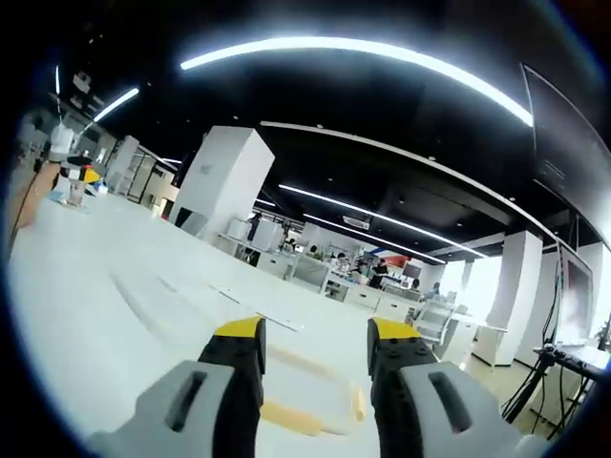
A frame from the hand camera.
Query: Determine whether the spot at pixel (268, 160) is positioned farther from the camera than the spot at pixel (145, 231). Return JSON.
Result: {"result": true}
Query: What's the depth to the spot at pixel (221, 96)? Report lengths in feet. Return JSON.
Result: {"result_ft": 8.4}
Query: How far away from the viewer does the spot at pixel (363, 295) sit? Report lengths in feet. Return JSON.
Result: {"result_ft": 7.4}
